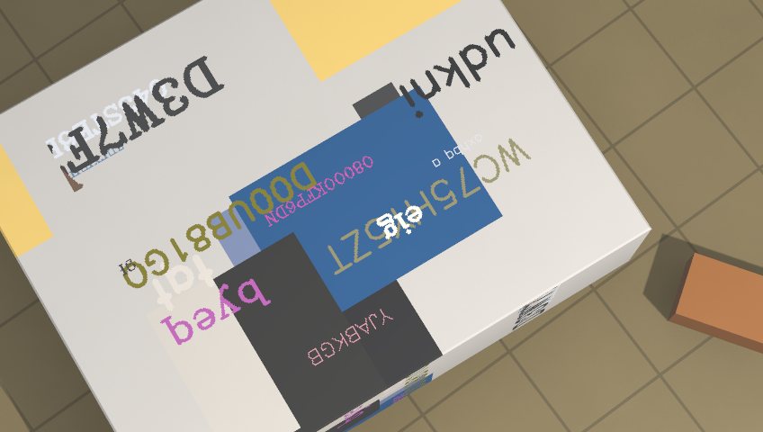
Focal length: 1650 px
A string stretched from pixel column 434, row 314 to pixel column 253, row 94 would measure 0.107 m.
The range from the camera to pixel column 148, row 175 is 0.606 m.
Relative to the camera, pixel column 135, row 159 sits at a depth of 0.607 m.
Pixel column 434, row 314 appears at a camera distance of 0.594 m.
